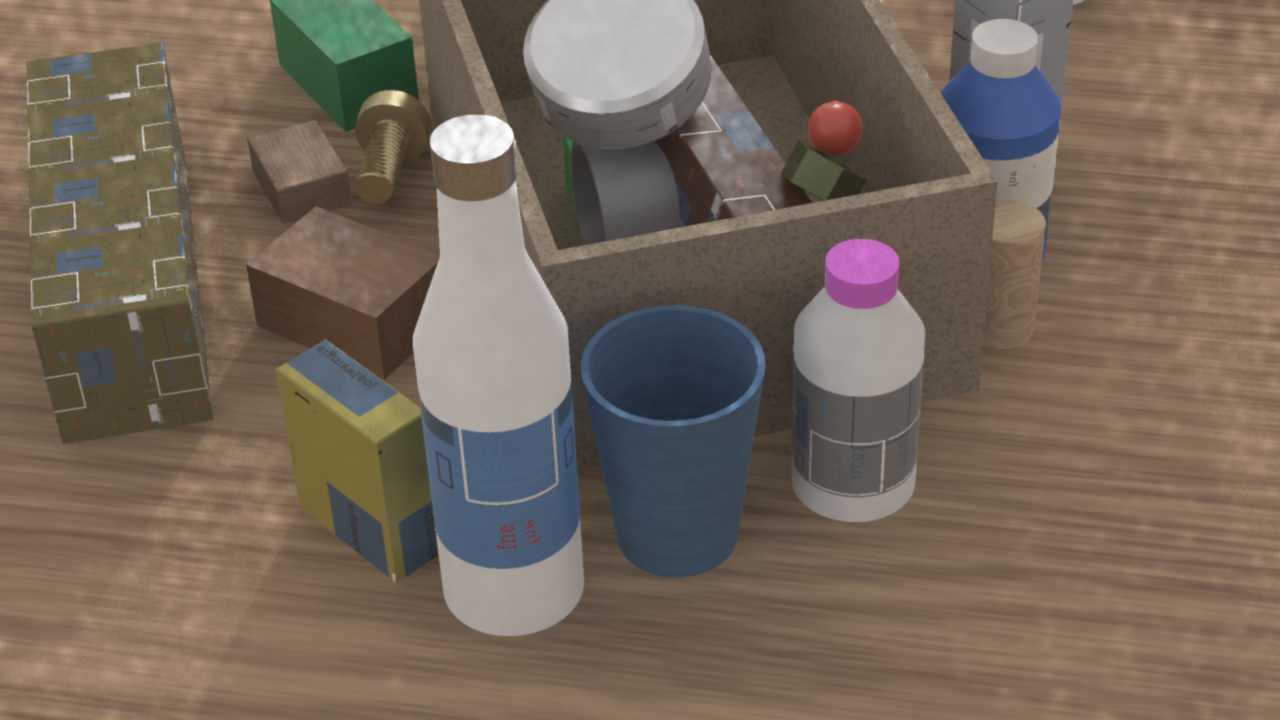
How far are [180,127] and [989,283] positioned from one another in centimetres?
45.7

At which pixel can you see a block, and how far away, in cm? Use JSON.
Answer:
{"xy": [343, 289], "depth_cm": 107.7}

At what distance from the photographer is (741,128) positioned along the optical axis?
3.571 feet

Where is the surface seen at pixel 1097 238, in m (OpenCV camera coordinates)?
(0.228, -0.060, 1.151)

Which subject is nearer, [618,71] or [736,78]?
[618,71]

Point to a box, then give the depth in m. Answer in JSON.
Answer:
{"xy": [113, 246], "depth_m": 1.052}

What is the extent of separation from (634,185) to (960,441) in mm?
192

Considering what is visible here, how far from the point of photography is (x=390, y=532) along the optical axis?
0.964 metres

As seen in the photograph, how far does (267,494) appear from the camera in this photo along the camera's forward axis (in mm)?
1029

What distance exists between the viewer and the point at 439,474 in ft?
3.001

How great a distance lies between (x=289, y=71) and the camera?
50.42 inches

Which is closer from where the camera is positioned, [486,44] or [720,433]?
[720,433]

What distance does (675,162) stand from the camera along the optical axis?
3.550 ft

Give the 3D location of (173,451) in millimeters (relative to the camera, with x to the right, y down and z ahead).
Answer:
(-212, 42, 1052)

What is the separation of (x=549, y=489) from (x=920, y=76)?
0.913ft

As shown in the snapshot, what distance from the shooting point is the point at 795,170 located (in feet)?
3.451

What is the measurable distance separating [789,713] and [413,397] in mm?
256

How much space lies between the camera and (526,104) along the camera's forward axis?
4.098 feet

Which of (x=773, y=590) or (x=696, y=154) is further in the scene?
(x=696, y=154)
